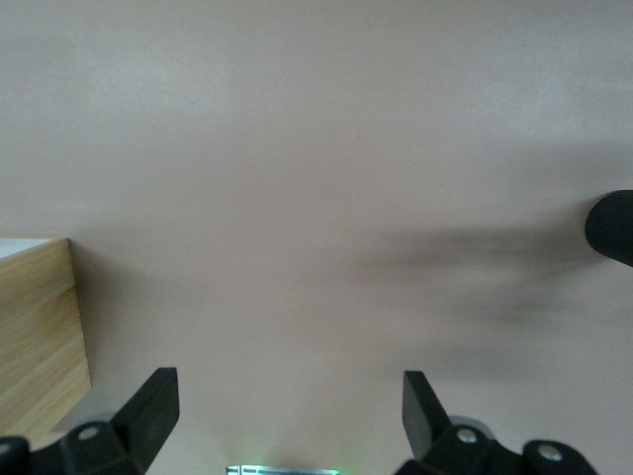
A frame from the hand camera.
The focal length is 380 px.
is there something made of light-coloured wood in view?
yes, there's a wooden piece at the left edge.
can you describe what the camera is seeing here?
it's a mostly bare, pale surface with a light wooden object poking in on the left and a dark rounded thing on the right. two black gripper fingers reach in from the bottom, and there's a shiny greenish, glassy-looking edge between them.
If I drew a straight line from the spot at (511, 49) to the cylinder at pixel (612, 228), how long would it be (cm)?
26.7
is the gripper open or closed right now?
open
